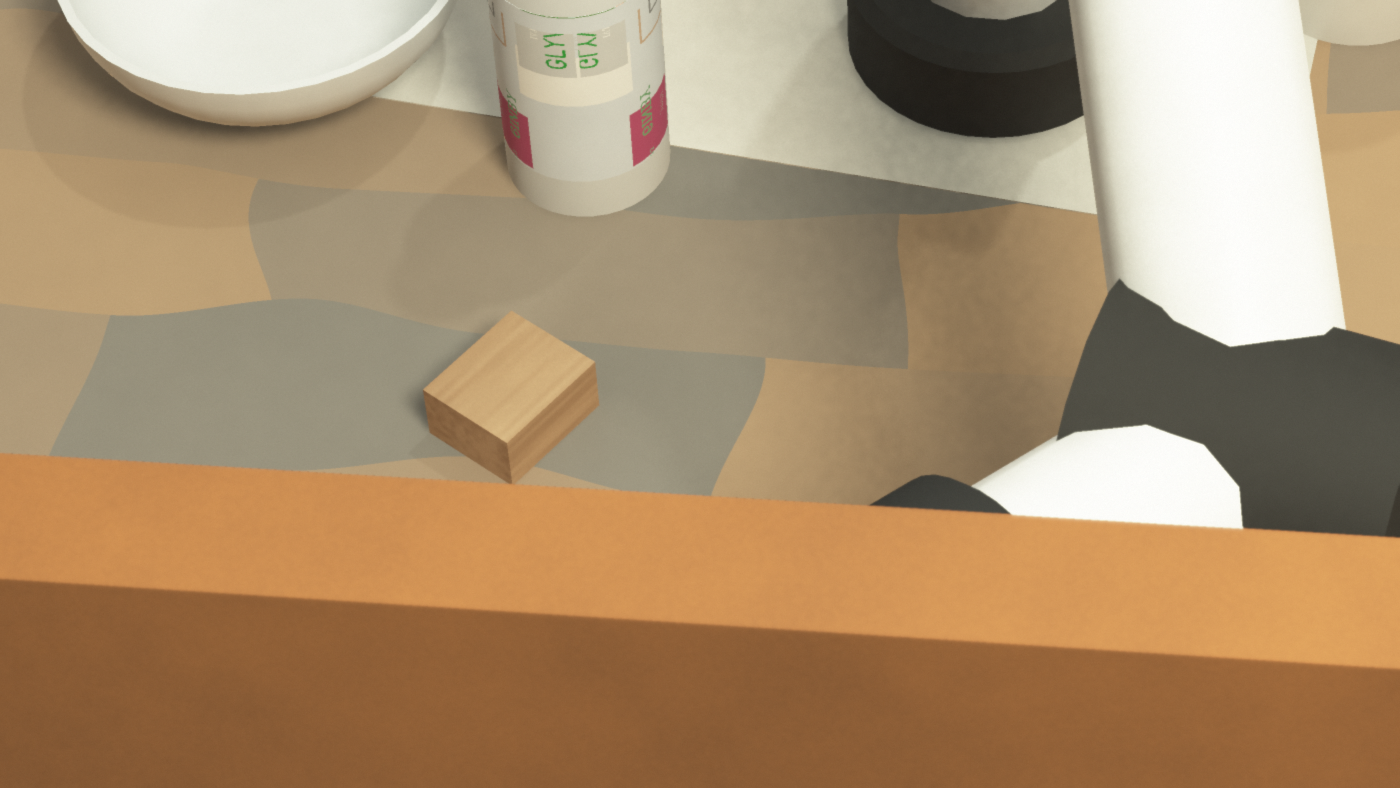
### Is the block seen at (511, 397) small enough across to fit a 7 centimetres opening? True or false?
true

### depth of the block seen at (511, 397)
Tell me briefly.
It's 96.4 centimetres away.

